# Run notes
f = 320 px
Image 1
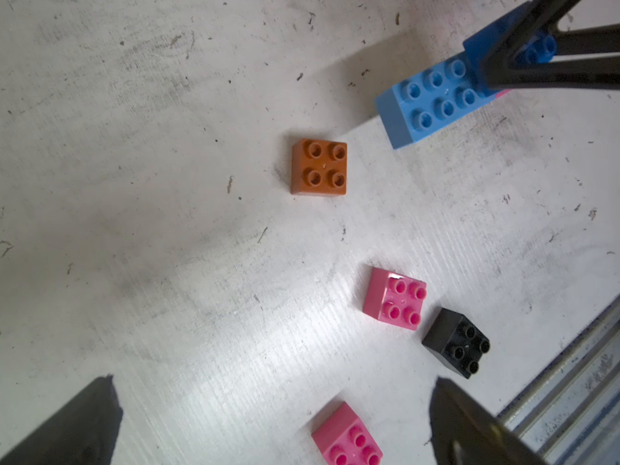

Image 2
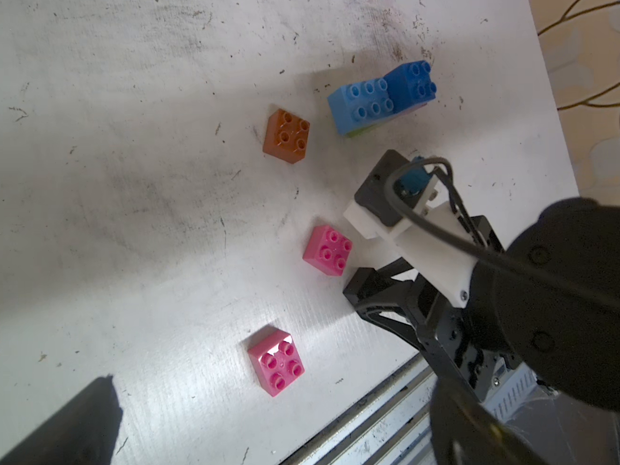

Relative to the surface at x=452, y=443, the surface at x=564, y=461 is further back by 39cm.
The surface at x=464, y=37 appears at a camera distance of 44cm.
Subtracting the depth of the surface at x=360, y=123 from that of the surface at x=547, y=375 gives -13cm.
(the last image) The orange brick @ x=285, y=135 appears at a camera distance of 25cm.
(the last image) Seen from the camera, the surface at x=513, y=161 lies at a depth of 48cm.
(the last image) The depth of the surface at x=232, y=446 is 24cm.
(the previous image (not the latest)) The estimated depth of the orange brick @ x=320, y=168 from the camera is 20cm.
